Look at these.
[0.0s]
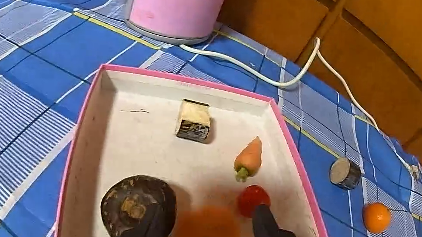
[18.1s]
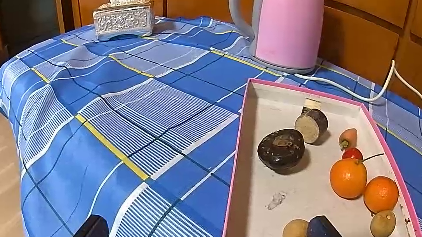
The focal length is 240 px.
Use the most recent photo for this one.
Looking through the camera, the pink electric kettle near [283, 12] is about 36.1cm away.
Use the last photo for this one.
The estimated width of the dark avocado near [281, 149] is 4.8cm.
